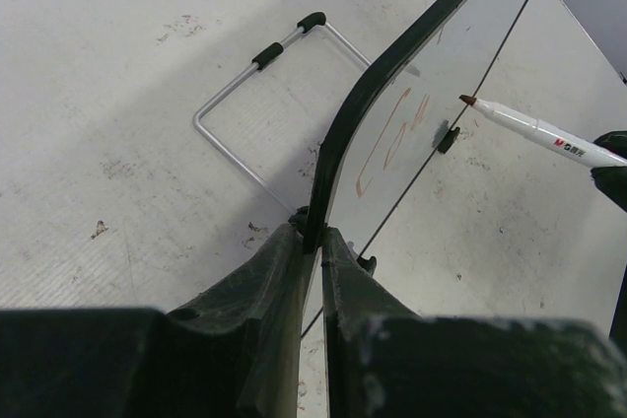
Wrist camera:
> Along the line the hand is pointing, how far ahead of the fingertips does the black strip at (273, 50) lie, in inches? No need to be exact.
Approximately 9in
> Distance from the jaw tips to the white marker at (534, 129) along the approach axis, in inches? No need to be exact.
Approximately 2in
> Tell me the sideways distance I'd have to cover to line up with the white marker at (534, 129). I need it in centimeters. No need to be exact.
Right by 10cm
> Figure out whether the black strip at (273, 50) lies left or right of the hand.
Left
